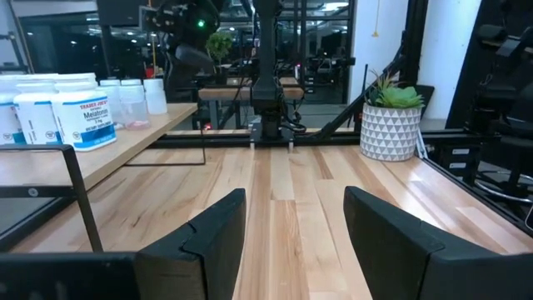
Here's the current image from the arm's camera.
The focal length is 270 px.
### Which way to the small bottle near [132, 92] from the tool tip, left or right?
left

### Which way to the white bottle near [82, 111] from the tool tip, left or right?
left

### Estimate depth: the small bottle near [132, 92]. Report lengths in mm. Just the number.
376

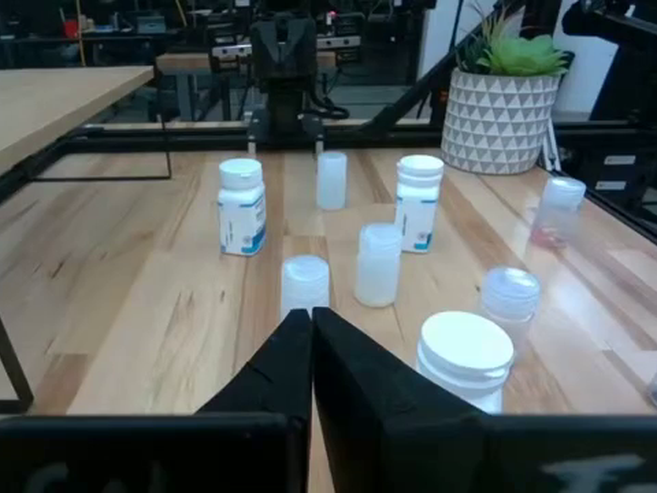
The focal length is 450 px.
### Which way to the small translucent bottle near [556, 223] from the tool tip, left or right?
right

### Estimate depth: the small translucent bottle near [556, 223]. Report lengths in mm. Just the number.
416

